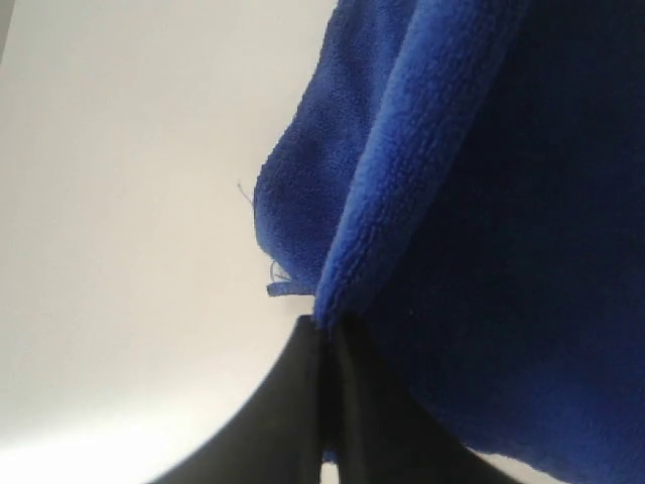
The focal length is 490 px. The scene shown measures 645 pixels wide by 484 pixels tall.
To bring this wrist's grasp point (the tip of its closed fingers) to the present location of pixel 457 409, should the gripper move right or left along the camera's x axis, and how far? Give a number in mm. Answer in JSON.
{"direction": "right", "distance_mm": 34}

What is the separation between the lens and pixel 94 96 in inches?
12.00

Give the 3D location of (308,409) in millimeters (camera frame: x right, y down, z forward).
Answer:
(-2, 30, 78)

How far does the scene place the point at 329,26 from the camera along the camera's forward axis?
20.5 centimetres

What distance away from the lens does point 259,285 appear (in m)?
0.221

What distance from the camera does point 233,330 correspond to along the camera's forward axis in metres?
0.229

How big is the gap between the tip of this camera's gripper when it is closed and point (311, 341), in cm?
2.1

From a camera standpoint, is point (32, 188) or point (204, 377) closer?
point (204, 377)

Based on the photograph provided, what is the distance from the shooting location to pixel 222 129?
0.240m

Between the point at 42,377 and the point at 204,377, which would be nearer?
the point at 204,377

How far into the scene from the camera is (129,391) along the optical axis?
26.9 cm

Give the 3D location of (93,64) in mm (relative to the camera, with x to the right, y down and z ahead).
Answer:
(-140, -96, 308)

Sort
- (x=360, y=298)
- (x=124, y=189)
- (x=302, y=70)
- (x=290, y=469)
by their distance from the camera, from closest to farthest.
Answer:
1. (x=290, y=469)
2. (x=360, y=298)
3. (x=302, y=70)
4. (x=124, y=189)

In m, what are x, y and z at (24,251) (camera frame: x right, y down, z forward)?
(-0.202, 0.022, 0.342)

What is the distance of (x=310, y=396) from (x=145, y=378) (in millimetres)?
209

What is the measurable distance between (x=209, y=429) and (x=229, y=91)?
159 mm

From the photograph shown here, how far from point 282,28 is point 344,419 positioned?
7.25 inches

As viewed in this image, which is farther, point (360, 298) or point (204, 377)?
point (204, 377)

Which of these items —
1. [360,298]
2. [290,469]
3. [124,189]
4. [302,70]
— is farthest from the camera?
[124,189]

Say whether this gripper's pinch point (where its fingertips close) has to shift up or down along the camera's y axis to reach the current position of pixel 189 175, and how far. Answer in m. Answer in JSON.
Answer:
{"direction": "up", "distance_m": 0.054}

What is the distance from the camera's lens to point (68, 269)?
31.0 cm

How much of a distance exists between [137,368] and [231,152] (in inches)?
5.02

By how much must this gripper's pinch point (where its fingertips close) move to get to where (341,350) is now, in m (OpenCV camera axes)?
(0.002, -0.006, -0.023)

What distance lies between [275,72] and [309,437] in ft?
0.588

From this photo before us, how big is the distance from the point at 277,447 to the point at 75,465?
0.949ft

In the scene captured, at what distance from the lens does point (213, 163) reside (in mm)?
243

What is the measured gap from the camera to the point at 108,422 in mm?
278
